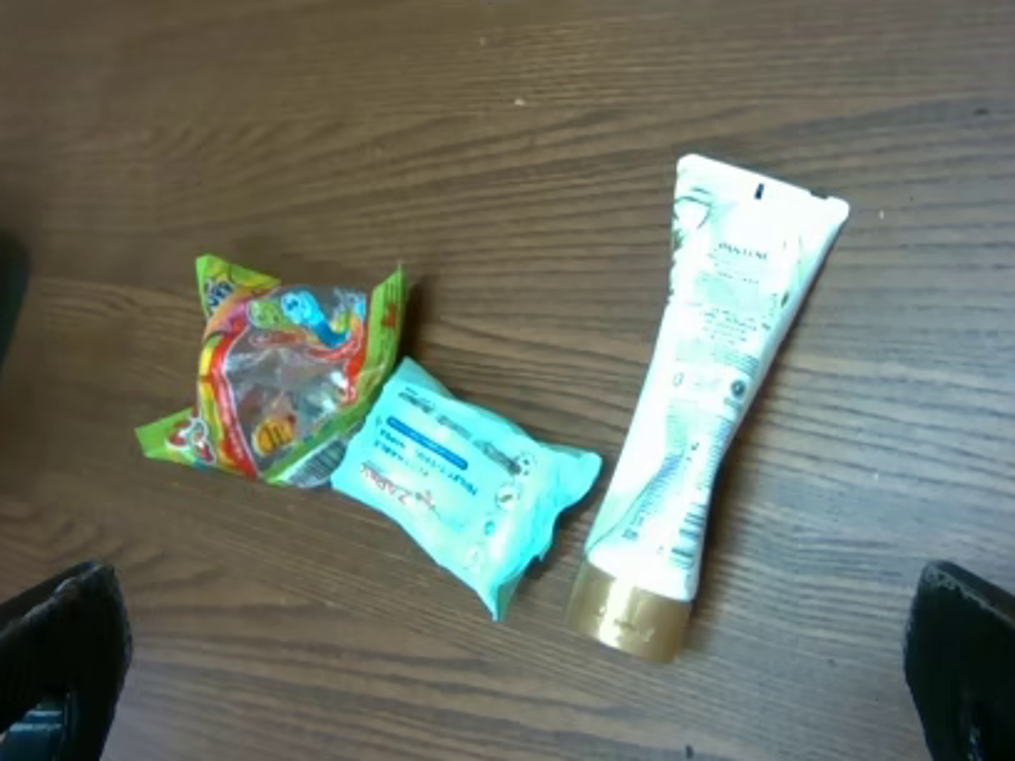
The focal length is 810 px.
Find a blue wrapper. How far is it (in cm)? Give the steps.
Pixel: (446, 466)
Edge pixels: (370, 417), (551, 540)
Size in the image = sqrt((551 - 370)**2 + (540 - 417)**2) = 219 px
True size ~ 10.9 cm
Distance = focal length * true size / size in the image = 810 * 10.9 / 219 = 40.3 cm
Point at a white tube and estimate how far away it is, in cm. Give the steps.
Pixel: (755, 225)
Edge pixels: (616, 648), (767, 176)
Size in the image = sqrt((767 - 616)**2 + (648 - 176)**2) = 496 px
True size ~ 21.0 cm
Distance = focal length * true size / size in the image = 810 * 21.0 / 496 = 34.3 cm
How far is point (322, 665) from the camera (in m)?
0.43
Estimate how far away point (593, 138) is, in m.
0.43
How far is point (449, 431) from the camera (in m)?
0.39
